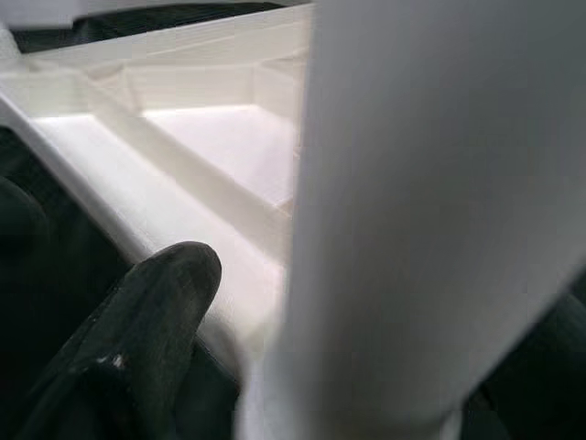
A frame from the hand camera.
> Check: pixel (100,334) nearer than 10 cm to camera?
yes
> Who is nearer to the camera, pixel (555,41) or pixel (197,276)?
pixel (555,41)
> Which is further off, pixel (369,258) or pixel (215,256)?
pixel (215,256)
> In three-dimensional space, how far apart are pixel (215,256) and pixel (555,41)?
about 8.2 cm
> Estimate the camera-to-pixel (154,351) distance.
about 6.2 cm
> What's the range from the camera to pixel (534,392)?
about 6.2 cm
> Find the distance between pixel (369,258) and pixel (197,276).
about 4.2 cm
